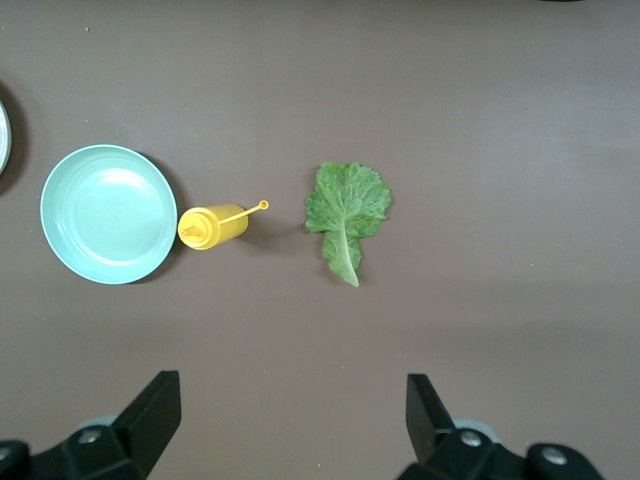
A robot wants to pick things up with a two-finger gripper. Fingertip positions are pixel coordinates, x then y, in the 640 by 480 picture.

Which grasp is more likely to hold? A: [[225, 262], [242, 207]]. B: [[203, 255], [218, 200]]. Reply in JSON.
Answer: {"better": "B", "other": "slips"}

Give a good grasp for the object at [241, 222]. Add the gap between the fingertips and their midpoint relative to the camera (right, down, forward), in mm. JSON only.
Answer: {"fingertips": [[200, 197], [217, 254]], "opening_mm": 68, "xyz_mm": [-130, -18, 443]}

